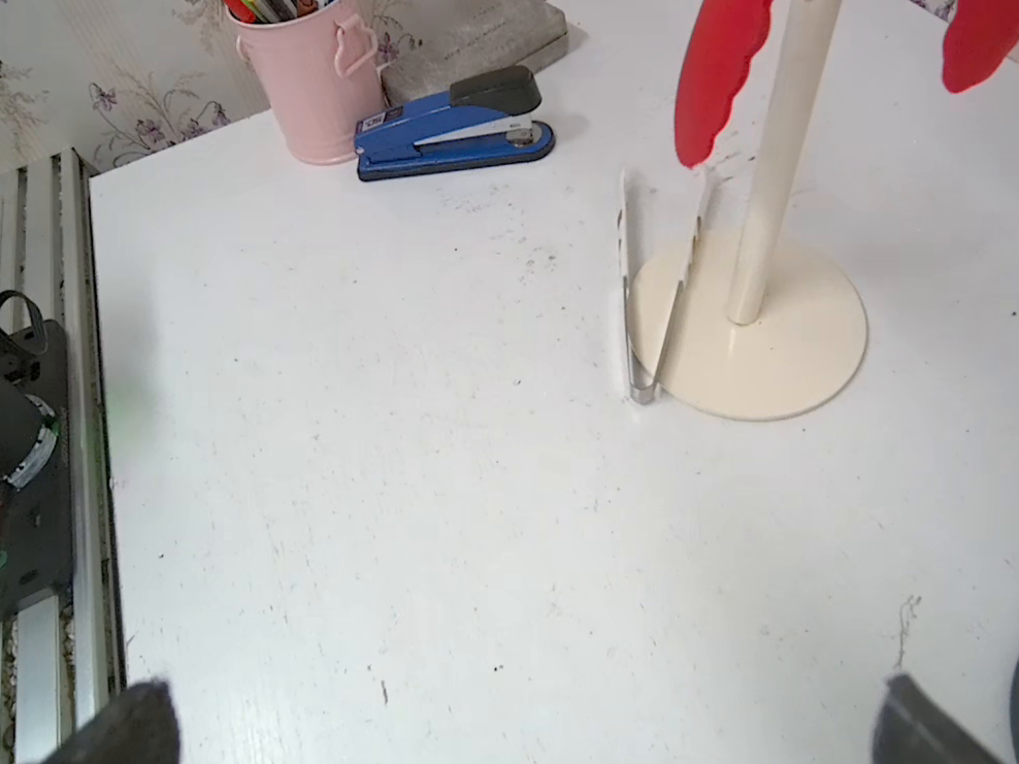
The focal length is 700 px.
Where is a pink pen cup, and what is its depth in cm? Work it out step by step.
Location: (308, 57)
Edges: (300, 17), (334, 163)
Apparent size = sqrt((334 - 300)**2 + (163 - 17)**2) = 150 px
Actual size ~ 10.8 cm
Depth = focal length * actual size / apparent size = 700 * 10.8 / 150 = 50.4 cm
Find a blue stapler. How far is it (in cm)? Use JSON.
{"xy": [418, 138], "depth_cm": 53.3}
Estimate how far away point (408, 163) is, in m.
0.54
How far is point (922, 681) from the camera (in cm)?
30.3
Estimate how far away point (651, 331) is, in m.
0.43
